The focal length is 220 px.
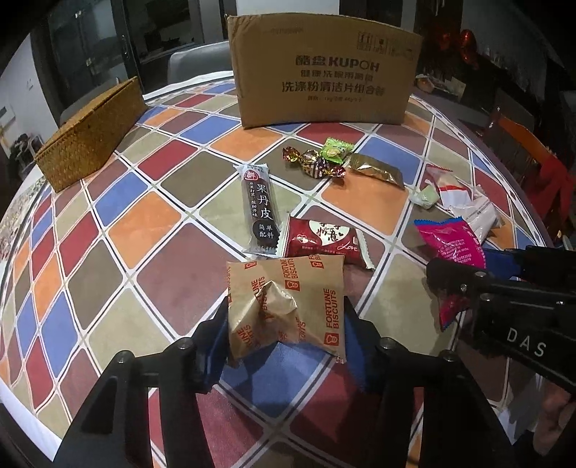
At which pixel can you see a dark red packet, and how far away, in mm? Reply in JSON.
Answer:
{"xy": [323, 240], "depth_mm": 136}

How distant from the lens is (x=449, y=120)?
300 millimetres

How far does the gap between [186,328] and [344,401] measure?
0.349 feet

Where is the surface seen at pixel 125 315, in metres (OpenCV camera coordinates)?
(-0.120, 0.053, 0.127)

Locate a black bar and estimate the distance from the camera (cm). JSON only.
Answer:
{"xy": [261, 208], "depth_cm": 15.3}

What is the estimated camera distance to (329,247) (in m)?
0.13

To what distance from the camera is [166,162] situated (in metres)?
0.22

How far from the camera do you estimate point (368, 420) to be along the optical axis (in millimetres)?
91

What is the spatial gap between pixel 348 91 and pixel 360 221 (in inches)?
6.90

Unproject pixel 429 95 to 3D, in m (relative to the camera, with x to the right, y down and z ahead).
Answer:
(1.407, -1.451, 1.442)

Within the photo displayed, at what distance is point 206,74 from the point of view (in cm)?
48.0

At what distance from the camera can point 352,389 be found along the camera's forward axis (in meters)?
0.10

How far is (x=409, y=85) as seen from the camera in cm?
20.0

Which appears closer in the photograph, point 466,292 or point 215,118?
point 466,292

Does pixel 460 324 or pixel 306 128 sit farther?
pixel 306 128

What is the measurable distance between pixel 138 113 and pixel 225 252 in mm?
427

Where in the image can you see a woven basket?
(89, 133)

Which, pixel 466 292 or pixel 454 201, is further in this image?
pixel 454 201

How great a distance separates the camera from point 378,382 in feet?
0.20

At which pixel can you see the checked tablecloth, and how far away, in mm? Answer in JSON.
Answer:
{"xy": [116, 231], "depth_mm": 171}

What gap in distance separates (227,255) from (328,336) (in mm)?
91
